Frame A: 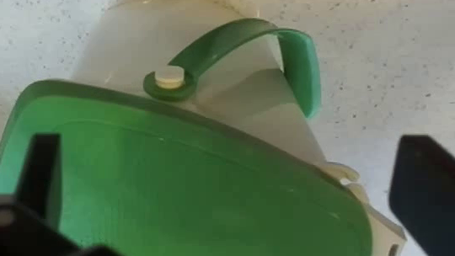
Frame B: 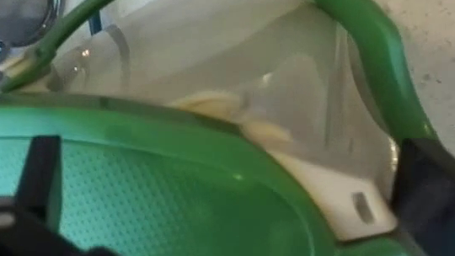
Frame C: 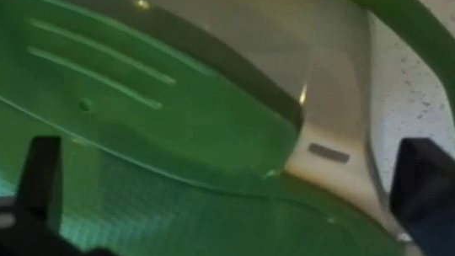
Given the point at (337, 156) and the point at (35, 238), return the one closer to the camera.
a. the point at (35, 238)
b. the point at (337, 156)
a
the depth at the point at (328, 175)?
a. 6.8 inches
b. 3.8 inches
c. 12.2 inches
a
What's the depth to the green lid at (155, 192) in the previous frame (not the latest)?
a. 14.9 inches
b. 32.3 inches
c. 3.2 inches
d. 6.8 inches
d
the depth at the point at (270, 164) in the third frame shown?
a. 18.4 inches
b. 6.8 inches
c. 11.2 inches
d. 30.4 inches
b
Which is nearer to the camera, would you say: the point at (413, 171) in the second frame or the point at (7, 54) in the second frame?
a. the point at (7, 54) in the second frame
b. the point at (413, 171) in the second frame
b
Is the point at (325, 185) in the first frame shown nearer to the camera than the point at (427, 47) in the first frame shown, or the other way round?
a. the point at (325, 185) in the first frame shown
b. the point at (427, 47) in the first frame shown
a
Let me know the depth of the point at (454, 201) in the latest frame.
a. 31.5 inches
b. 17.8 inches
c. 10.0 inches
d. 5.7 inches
d
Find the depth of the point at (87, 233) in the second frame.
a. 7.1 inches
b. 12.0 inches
a
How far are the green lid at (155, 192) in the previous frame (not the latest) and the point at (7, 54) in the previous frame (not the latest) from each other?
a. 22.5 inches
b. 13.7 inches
b
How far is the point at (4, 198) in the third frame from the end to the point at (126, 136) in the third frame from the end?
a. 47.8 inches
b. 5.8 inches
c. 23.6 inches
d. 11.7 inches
b
